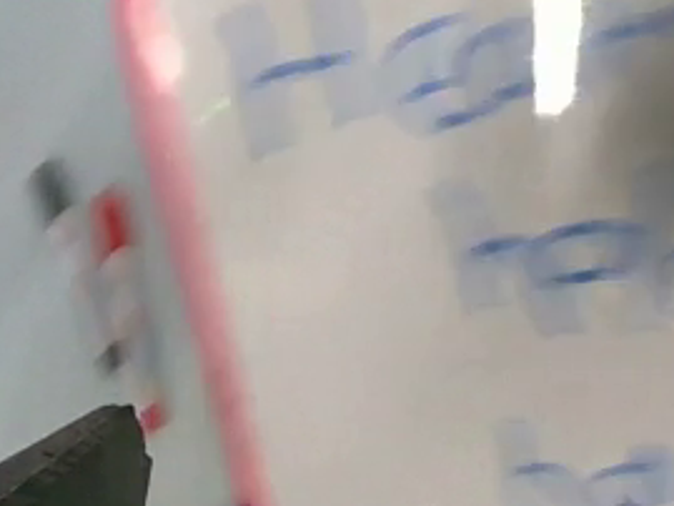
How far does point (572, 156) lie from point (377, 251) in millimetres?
64

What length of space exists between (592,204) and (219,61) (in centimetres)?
11.0

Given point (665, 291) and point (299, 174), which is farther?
point (299, 174)

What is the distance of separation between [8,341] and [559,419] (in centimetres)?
35.5

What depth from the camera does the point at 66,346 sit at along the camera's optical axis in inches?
21.70

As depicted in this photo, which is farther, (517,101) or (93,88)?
(93,88)

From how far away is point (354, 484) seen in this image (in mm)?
335

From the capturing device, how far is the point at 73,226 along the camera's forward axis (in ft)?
1.933

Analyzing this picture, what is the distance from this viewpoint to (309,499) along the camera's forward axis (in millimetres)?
344

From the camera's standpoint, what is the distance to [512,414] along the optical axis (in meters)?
0.304

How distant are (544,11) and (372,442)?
0.456 feet

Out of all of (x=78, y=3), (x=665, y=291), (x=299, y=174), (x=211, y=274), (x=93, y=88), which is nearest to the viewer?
(x=665, y=291)

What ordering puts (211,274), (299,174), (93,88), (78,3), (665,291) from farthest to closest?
(78,3) → (93,88) → (211,274) → (299,174) → (665,291)

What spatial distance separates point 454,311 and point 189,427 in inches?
8.98

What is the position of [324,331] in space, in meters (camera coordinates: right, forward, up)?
(-0.003, 0.321, -0.024)

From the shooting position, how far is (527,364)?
297mm

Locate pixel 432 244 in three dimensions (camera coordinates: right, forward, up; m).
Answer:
(0.027, 0.297, 0.002)

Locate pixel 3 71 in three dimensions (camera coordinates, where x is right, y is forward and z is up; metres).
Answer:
(-0.198, 0.682, 0.109)

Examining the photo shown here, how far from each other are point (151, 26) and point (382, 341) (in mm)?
110

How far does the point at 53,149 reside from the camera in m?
0.629

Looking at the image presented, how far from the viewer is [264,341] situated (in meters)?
0.331

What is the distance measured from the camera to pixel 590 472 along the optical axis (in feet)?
0.983
